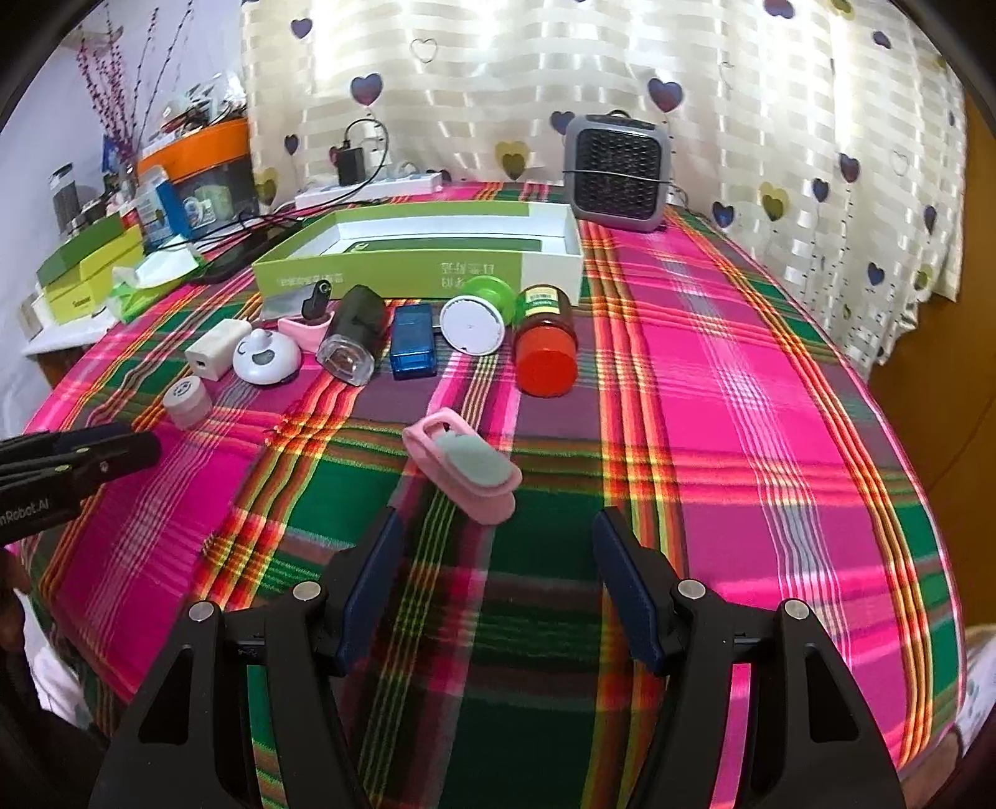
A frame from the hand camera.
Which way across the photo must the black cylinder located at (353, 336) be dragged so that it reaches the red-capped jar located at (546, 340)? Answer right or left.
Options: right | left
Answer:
right
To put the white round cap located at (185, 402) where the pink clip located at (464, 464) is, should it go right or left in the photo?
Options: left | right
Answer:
right
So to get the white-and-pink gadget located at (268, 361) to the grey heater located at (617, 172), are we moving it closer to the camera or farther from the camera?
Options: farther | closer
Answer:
farther
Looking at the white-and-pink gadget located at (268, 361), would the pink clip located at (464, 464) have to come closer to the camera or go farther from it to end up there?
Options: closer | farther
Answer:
farther
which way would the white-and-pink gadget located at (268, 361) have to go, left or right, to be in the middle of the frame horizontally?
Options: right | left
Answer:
right
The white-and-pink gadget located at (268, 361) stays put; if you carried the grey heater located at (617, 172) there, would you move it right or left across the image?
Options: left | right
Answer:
left
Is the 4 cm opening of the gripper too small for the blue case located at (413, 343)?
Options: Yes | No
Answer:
No
